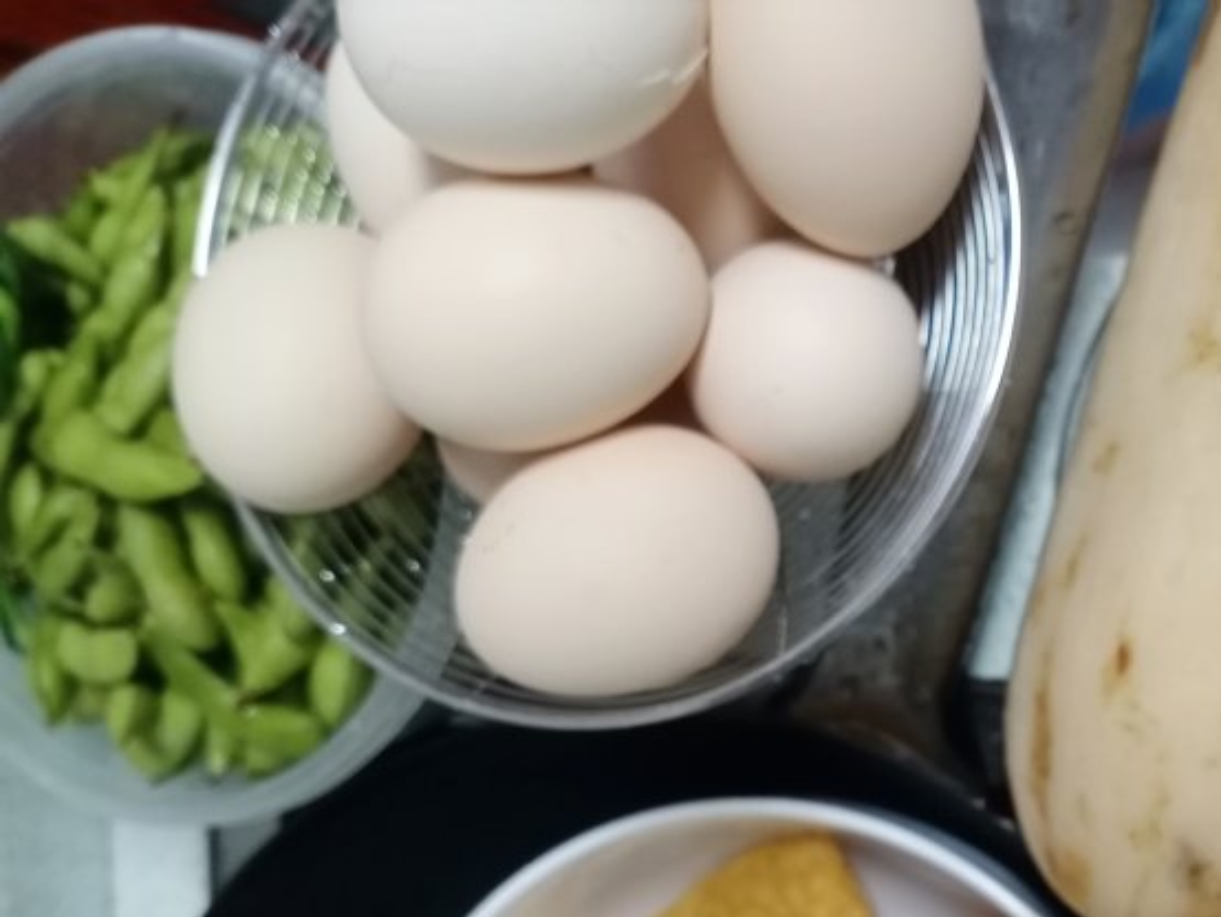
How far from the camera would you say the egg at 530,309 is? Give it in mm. 446 millimeters
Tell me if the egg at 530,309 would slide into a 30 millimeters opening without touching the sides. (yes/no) no
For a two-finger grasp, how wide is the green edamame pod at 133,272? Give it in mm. 11 millimeters
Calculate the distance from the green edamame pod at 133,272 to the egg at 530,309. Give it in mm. 128 millimeters
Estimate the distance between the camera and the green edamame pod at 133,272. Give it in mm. 536 millimeters
